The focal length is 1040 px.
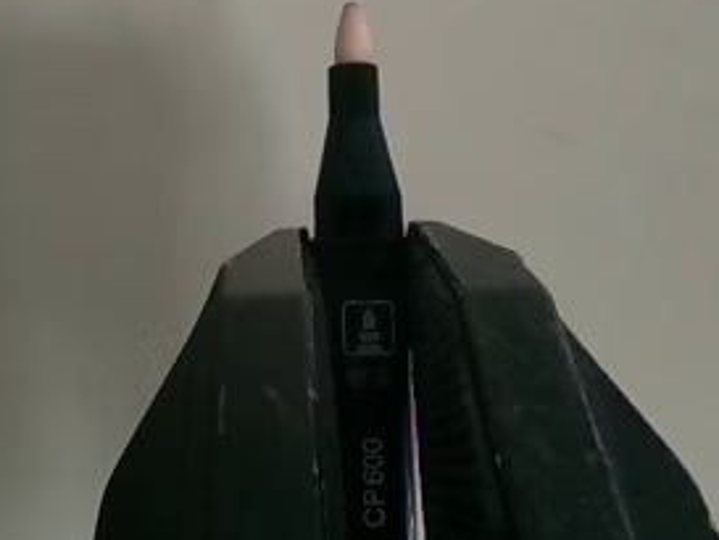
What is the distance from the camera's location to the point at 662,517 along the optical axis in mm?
67

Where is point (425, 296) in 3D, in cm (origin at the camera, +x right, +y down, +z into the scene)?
(0.5, 0.2, 8.8)

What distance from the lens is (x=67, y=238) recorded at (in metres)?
0.12

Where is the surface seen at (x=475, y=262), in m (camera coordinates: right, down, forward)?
(0.009, -0.001, 0.088)

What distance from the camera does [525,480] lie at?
0.217 feet

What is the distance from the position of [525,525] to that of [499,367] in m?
0.01

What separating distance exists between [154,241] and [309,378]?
60 millimetres

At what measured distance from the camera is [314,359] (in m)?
0.08

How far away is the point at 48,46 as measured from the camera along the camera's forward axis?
125 millimetres

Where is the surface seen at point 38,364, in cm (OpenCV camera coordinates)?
(-3.7, 1.1, 11.6)

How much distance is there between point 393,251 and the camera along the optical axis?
9.5 centimetres

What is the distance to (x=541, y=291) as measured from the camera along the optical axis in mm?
83

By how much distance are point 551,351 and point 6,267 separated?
0.229 ft

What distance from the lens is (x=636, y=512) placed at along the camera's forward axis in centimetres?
6.6

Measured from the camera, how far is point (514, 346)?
0.249 ft

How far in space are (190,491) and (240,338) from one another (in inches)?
0.56
